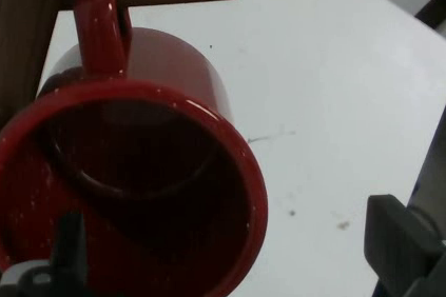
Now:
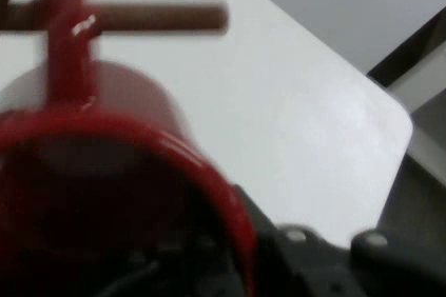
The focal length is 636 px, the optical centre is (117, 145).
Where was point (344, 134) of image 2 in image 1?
[392, 76]
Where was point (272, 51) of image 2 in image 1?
[318, 0]
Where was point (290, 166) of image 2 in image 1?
[338, 110]
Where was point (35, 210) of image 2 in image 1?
[96, 148]
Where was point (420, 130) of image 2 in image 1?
out of view
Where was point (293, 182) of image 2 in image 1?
[341, 125]
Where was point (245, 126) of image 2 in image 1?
[292, 75]
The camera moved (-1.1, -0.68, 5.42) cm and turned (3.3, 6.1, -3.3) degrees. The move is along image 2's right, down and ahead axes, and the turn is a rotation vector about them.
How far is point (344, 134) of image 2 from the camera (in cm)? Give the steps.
Match in image 1: (392, 76)
Lens distortion: small
With the camera's turn undone = (392, 76) rotated by (-3.3, -6.1, 3.3) degrees = (316, 128)
Shift in x = 316 - 344 = -28 px
Pixels from centre = 316 - 117 = 199 px
Depth = (focal length * move right - pixels from centre * move ahead) / shift = (636 * (-1.1) - 199 * 5.42) / (-28) = (-699.6 - 1078.58) / (-28) = -1778.18 / (-28) = 63.5 cm
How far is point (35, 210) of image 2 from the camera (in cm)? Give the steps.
Match in image 1: (96, 148)
Lens distortion: small
With the camera's turn undone = (96, 148) rotated by (-3.3, -6.1, 3.3) degrees = (26, 182)
Shift in y = 182 - 210 = -28 px
Pixels from centre = 182 - 145 = 37 px
Depth = (focal length * move down - pixels from centre * move ahead) / shift = (636 * (-0.68) - 37 * 5.42) / (-28) = (-432.48 - 200.54) / (-28) = -633.02 / (-28) = 22.6 cm
